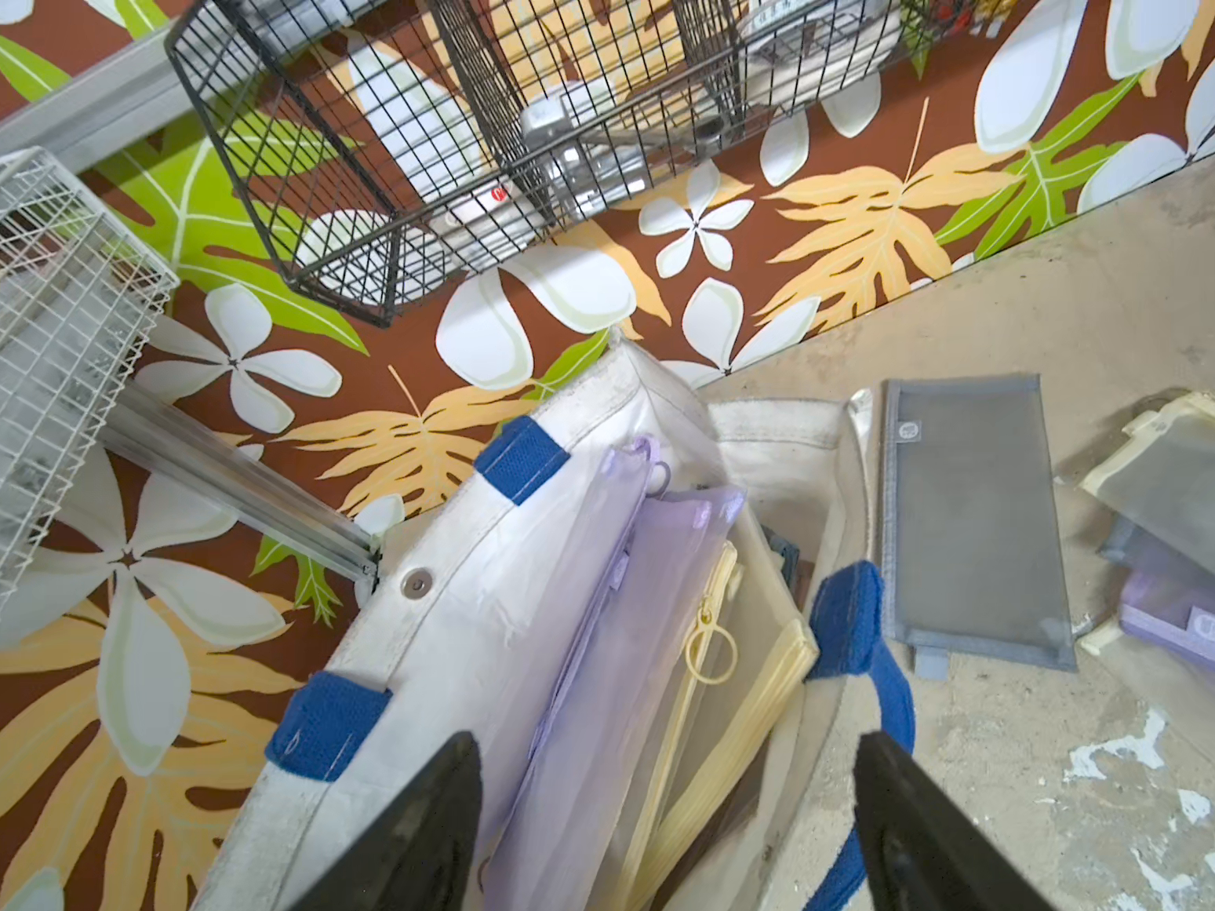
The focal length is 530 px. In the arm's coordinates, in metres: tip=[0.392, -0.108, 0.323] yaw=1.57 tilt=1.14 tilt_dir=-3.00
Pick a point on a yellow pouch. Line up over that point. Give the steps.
Yellow pouch: at (743, 651)
Going straight down, the gripper lands at: (760, 820)
Error right in the picture ≈ -0.005 m
Error up in the picture ≈ 0.059 m
Picture right, in the arm's axes = (cos(yaw), sin(yaw)) = (cos(1.57), sin(1.57)) = (0.001, 1.000)
Picture up, in the arm's axes = (-sin(yaw), cos(yaw)) = (-1.000, 0.001)
Move = error right × picture right + error up × picture up = -0.005 × (0.001, 1.000) + 0.059 × (-1.000, 0.001) = (-0.059, -0.005) m
Target = tip + move = (0.392, -0.108) + (-0.059, -0.005) = (0.333, -0.113) m
Distance to move = √((-0.059)² + (-0.005)²) = 0.059 m
Lined up before moving (within 0.02 m)? 0.059 ≥ 0.02, so no
